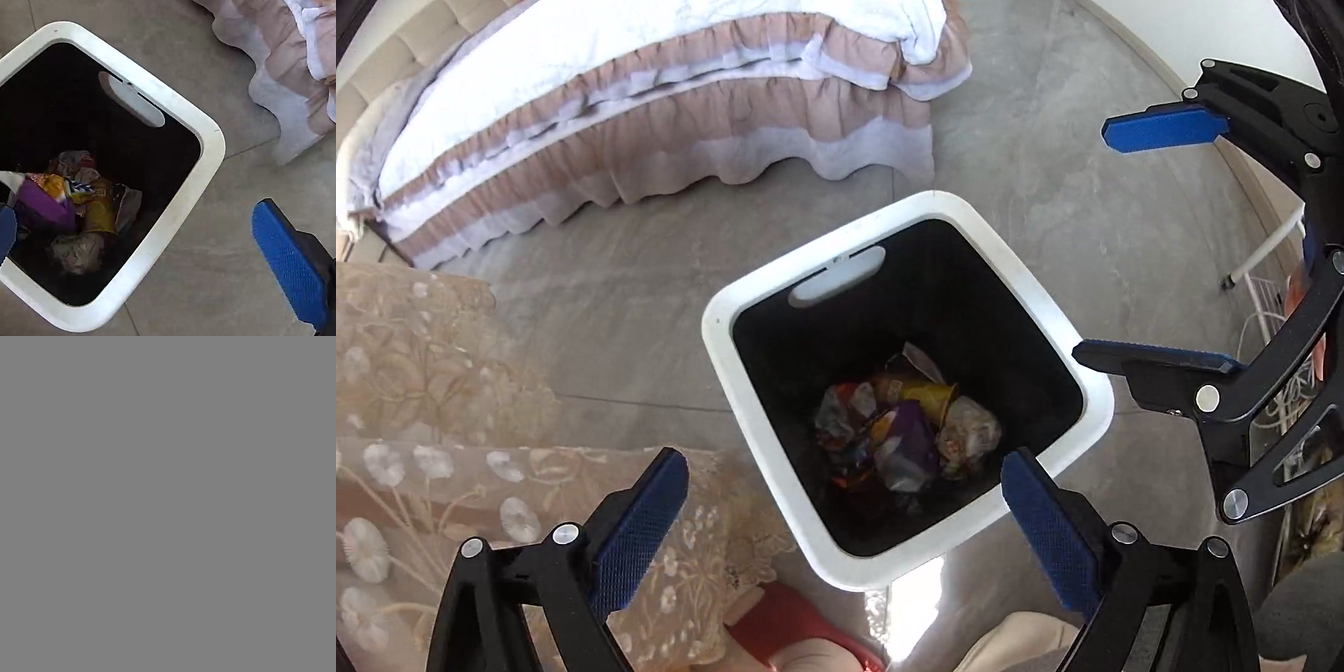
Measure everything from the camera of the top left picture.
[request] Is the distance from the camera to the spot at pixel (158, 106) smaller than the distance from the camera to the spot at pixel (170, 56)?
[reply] Yep
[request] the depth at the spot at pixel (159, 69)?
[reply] 614 mm
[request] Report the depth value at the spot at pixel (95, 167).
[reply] 459 mm
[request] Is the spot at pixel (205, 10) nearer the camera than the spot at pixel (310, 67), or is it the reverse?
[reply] The spot at pixel (310, 67)
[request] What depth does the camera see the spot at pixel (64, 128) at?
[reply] 411 mm
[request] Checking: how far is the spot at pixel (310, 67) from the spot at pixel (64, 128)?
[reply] 369 mm
